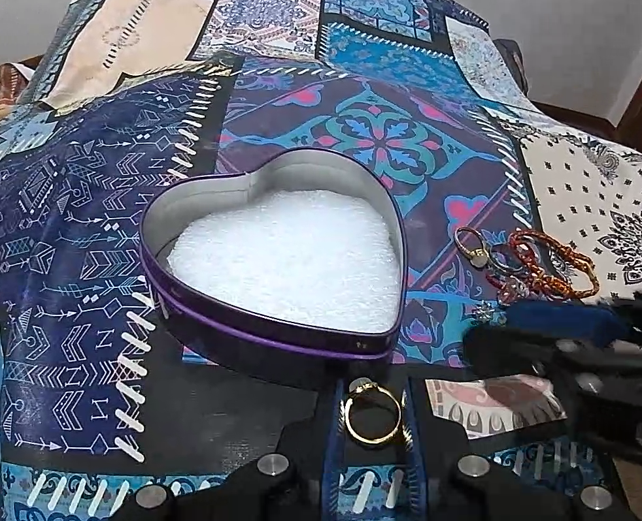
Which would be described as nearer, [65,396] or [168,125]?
[65,396]

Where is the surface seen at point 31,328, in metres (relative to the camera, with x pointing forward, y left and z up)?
(0.138, 0.126, -0.026)

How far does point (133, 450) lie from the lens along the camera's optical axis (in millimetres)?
112

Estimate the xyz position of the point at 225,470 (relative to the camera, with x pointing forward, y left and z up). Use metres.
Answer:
(0.109, 0.031, -0.063)

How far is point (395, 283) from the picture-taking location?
0.431 feet

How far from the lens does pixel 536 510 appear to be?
0.057 metres

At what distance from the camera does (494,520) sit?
0.056m

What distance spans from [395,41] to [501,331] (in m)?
0.574

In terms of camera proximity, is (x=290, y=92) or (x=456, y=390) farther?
(x=290, y=92)

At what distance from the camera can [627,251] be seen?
22.3cm

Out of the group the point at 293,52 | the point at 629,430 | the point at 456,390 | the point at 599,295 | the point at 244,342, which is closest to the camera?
the point at 629,430

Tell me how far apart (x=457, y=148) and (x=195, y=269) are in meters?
0.176

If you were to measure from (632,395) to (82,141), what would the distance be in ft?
0.915

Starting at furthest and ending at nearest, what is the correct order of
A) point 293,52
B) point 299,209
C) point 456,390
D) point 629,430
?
1. point 293,52
2. point 299,209
3. point 456,390
4. point 629,430

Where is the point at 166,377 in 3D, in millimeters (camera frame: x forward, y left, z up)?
(130, 55, -40)

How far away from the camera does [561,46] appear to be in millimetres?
1410

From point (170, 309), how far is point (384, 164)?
147 mm

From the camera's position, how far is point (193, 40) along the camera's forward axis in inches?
18.81

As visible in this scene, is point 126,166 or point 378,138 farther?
point 378,138

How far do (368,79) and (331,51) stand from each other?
272 millimetres

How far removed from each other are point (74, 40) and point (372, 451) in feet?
1.837

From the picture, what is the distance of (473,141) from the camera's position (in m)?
0.246

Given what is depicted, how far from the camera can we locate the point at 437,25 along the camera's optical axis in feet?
2.008
